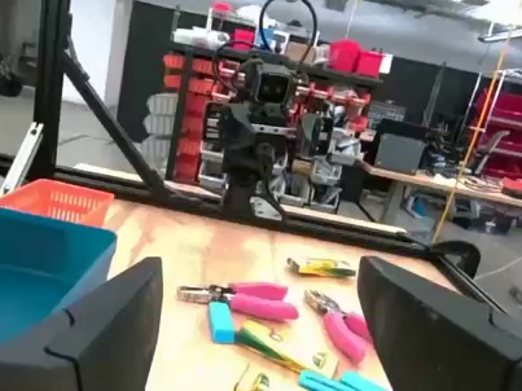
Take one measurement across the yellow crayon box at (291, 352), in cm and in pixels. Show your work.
Real span ≈ 9.8 cm
Edges: (237, 332), (335, 368)
Apparent span = √((335 − 237)² + (368 − 332)²) = 104 px
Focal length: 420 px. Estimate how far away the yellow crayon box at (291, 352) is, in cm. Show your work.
Distance from the camera = focal length × real span / apparent span = 420 × 9.8 / 104 = 39.6 cm
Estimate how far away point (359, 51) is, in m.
2.309
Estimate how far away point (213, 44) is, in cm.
245.7
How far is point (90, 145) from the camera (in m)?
3.587
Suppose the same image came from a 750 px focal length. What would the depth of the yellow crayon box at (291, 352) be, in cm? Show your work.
Distance from the camera = focal length × real span / apparent span = 750 × 9.8 / 104 = 70.7 cm
